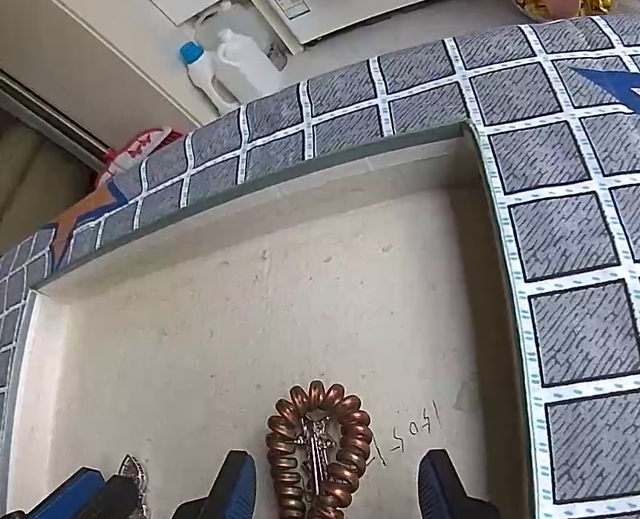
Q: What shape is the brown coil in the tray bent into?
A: An elongated loop
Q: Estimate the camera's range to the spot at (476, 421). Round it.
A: 14 centimetres
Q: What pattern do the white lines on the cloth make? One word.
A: Grid
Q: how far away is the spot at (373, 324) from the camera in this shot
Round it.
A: 17 centimetres
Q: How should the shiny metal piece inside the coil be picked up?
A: Gently, without snagging the coil
